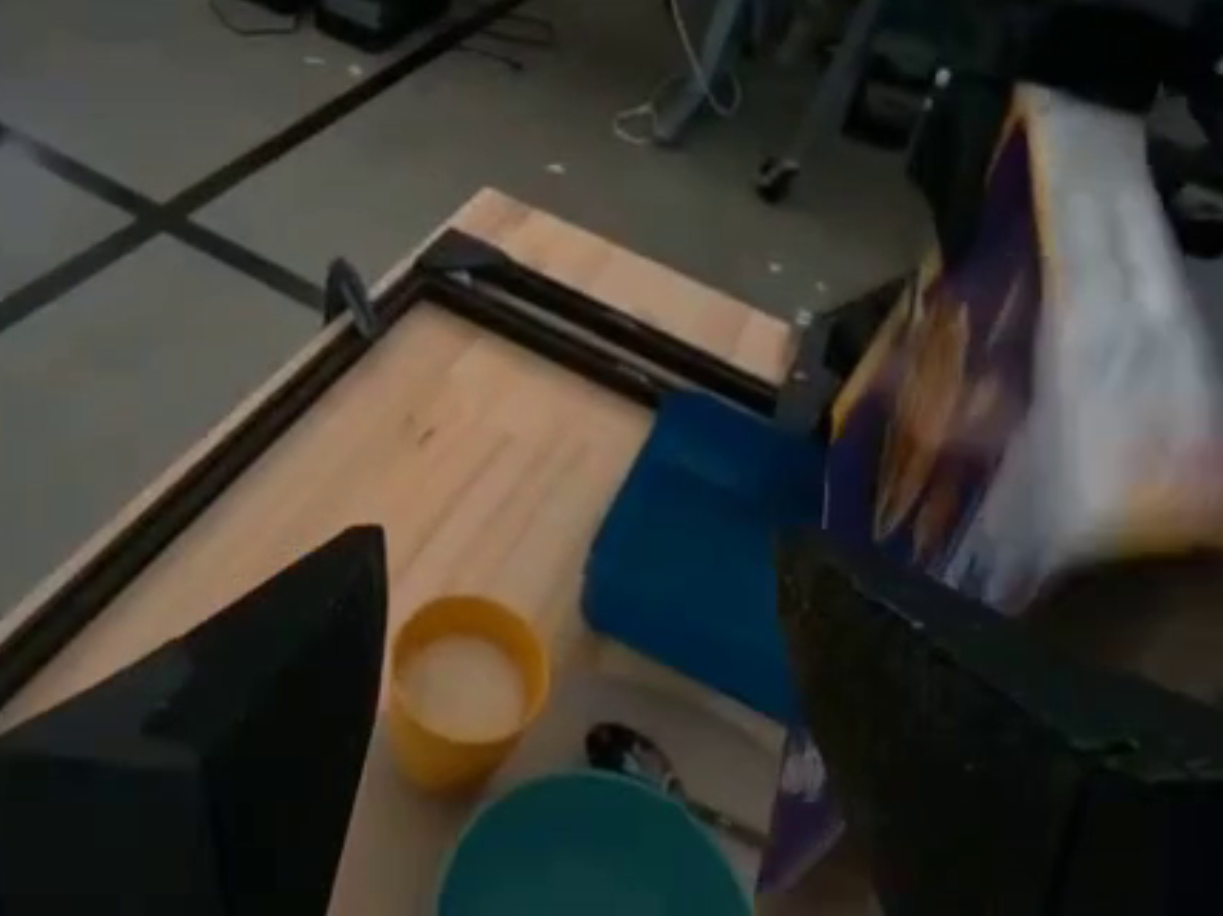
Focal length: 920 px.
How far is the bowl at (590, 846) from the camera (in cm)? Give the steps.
Real size ≈ 12.4 cm
Opposite edges: (459, 843), (718, 843)
Size in the image = 718 - 459 = 259 px
Depth = focal length · real size / size in the image = 920 · 12.4 / 259 = 44.0 cm
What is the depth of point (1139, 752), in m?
0.058
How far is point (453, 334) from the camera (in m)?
0.764
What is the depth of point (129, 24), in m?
2.784
